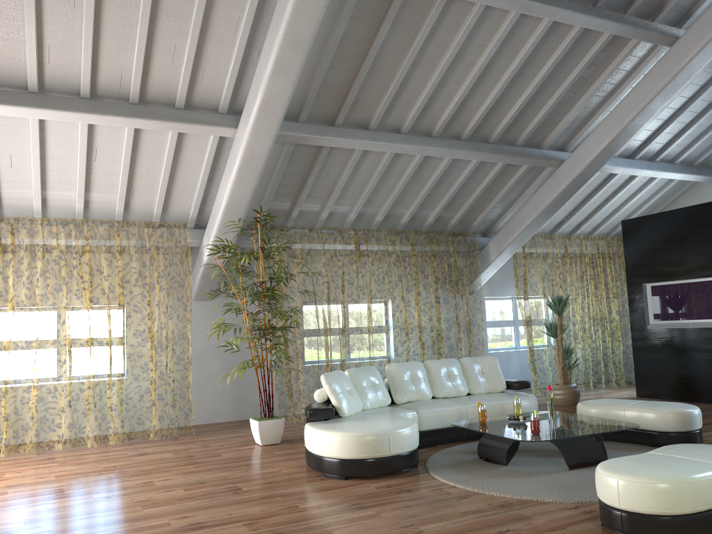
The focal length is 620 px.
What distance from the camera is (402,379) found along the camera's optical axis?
6.44 meters

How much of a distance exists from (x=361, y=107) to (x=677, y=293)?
16.5 feet

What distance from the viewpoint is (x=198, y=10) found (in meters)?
5.23

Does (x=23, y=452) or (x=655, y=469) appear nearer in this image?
(x=655, y=469)

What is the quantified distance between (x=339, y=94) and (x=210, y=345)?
153 inches

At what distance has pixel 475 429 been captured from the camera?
5123 millimetres

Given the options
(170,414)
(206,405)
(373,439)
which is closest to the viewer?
(373,439)

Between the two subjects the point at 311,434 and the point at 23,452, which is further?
the point at 23,452

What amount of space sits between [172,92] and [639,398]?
7388 mm

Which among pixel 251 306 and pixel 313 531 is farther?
pixel 251 306

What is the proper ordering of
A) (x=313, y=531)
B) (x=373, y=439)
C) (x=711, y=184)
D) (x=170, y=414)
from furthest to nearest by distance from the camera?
(x=170, y=414)
(x=711, y=184)
(x=373, y=439)
(x=313, y=531)

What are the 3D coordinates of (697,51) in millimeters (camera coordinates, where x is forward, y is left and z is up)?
(6429, -3556, 2251)

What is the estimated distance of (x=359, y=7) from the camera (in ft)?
18.6

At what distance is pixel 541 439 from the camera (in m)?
4.58

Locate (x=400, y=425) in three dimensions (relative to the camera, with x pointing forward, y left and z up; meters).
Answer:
(5.05, -0.36, -1.30)

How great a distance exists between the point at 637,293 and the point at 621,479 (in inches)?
249

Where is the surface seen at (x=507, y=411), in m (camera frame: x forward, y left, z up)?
(6.33, -1.56, -1.48)

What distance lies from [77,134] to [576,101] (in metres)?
5.69

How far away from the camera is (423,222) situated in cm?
911

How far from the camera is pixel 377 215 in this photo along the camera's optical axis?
864 cm

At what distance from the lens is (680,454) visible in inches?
143

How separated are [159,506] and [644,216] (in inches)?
297

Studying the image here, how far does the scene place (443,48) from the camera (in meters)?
6.32
